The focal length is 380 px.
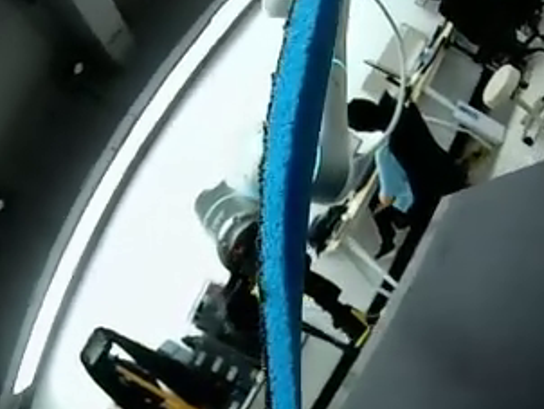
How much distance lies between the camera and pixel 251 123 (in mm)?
3281

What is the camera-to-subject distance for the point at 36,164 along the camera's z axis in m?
2.857

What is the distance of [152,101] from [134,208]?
91.9 centimetres

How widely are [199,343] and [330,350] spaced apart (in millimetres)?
1133

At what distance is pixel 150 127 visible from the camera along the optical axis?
3100mm

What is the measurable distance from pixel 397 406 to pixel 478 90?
3626 millimetres

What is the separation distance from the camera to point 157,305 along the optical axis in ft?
9.759

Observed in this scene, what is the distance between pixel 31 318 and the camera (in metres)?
2.554

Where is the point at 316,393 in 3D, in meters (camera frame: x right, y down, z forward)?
(0.370, 1.591, 2.926)

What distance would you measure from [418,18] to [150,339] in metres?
4.125

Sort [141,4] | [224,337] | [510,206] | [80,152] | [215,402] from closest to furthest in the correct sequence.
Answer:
[510,206] < [215,402] < [224,337] < [80,152] < [141,4]

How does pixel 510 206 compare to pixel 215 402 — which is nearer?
pixel 510 206

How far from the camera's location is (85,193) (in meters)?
2.767

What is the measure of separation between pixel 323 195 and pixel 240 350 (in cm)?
228.3

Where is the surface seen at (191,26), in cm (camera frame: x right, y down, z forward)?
(-72.5, -165.0, 315.7)

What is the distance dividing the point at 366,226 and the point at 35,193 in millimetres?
2798

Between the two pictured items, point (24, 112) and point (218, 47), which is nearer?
point (24, 112)

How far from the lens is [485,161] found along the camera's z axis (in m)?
2.707

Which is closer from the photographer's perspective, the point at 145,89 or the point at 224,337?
the point at 224,337

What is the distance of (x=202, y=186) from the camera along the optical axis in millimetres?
3175

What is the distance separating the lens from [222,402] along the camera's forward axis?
94.36 inches

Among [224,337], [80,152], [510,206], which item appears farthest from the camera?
[80,152]

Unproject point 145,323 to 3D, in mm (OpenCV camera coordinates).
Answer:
(-1075, 953, 2948)
